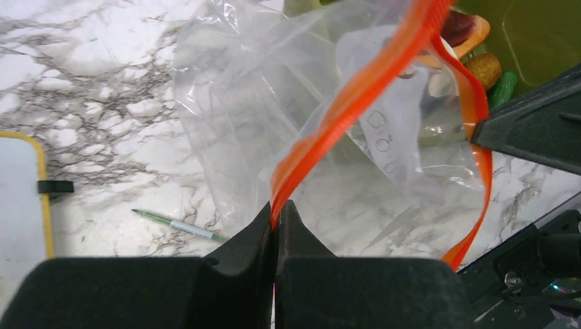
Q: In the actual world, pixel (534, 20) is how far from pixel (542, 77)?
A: 0.082 m
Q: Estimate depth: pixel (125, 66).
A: 0.369 m
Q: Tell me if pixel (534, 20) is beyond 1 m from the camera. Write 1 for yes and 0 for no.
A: 0
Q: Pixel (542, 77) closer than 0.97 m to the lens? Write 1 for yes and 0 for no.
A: 1
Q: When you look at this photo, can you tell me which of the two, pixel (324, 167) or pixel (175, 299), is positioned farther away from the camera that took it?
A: Pixel (324, 167)
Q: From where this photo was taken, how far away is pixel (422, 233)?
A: 0.419 m
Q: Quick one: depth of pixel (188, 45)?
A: 0.390 m
